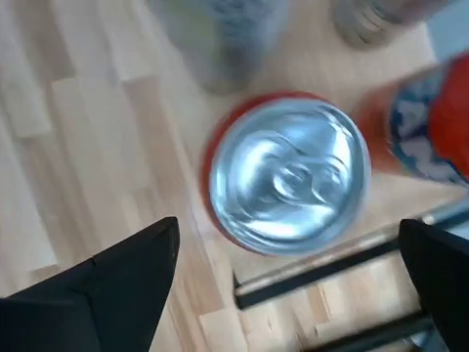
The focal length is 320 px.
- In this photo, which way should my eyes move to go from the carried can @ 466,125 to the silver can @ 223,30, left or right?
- Left
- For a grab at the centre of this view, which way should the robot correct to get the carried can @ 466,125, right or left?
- Right
